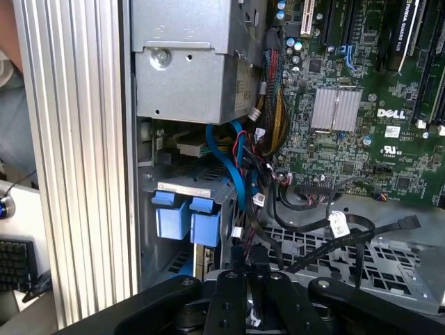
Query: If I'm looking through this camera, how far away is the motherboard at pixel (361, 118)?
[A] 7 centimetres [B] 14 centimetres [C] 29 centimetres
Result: C
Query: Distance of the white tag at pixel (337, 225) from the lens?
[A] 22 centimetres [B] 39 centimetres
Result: A
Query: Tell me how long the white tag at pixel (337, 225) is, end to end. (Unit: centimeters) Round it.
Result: 2 centimetres
